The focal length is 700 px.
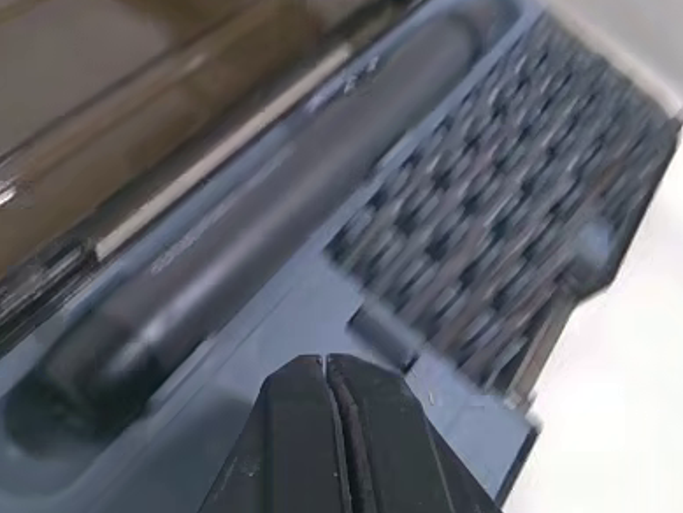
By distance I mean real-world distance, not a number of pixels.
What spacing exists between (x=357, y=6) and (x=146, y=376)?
12.3 centimetres

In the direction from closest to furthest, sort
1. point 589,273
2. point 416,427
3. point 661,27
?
point 416,427 < point 589,273 < point 661,27

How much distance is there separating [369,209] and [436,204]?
0.01 metres

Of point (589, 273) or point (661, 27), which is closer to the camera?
point (589, 273)

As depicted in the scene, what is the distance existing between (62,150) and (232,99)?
0.04 metres

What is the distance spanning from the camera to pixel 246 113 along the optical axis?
0.488ft

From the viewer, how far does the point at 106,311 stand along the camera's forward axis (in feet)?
0.34

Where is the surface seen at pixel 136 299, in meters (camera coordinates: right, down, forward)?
(-0.033, 0.007, 0.107)

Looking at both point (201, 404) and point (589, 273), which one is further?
point (589, 273)

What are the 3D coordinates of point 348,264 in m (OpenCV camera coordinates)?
(0.001, 0.002, 0.130)

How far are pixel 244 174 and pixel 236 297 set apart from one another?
0.03 meters

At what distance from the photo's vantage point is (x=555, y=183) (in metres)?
0.16

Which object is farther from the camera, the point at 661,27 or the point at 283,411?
the point at 661,27

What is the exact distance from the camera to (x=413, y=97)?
16.1 centimetres

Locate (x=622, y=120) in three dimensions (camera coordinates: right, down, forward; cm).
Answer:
(7.0, -3.4, 18.6)

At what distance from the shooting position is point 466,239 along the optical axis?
0.470ft

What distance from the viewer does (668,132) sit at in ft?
0.63

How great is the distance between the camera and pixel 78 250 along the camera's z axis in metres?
0.11

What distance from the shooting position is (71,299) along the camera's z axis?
0.347 feet

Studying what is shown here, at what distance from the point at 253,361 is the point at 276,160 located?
4.4cm

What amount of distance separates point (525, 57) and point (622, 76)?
0.03 meters

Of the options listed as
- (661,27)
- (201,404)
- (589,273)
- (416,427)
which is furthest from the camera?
(661,27)

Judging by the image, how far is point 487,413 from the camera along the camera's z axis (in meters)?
0.12
